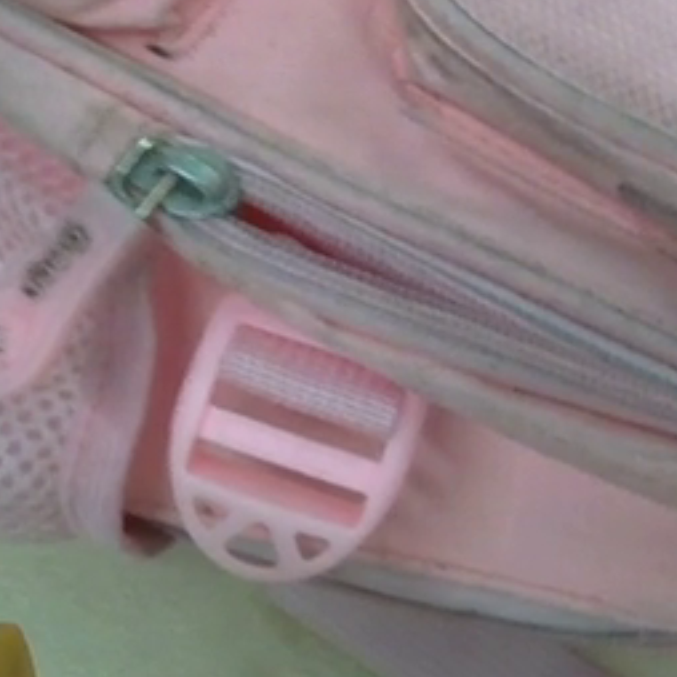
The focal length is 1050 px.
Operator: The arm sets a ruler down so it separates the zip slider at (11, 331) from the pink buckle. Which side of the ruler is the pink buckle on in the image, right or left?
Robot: right
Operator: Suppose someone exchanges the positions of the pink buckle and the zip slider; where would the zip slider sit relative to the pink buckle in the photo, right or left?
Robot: right
